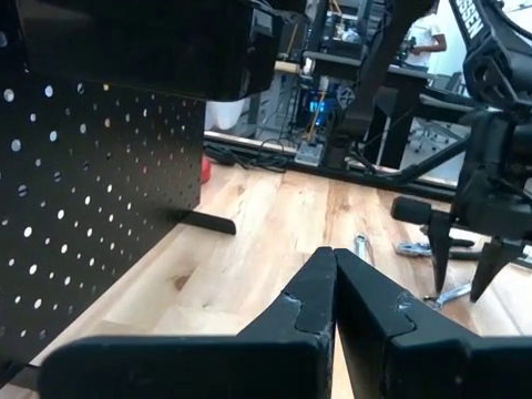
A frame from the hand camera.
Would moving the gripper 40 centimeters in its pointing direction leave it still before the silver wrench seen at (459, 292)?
No.
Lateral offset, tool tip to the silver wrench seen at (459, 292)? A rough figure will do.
Right 18 centimeters.
